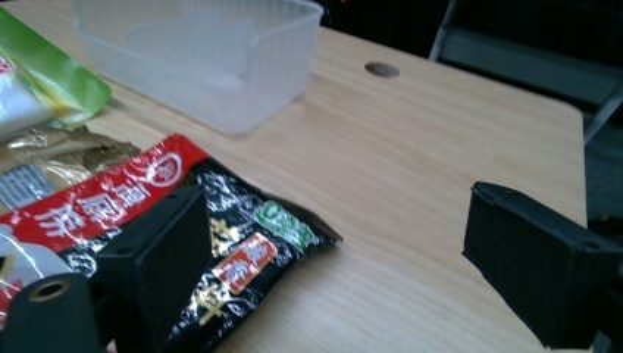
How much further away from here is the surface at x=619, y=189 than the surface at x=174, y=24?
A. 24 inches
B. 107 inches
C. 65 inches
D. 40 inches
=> D
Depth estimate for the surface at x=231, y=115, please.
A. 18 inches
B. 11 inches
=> B
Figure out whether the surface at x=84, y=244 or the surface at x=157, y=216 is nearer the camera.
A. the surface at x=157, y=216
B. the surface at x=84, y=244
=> A
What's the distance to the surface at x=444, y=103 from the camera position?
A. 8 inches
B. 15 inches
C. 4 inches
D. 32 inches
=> B
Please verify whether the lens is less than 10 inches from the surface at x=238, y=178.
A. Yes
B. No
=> A
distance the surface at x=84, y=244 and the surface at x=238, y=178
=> 4 inches
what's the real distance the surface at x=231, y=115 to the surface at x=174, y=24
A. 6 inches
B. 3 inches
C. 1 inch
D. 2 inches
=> A
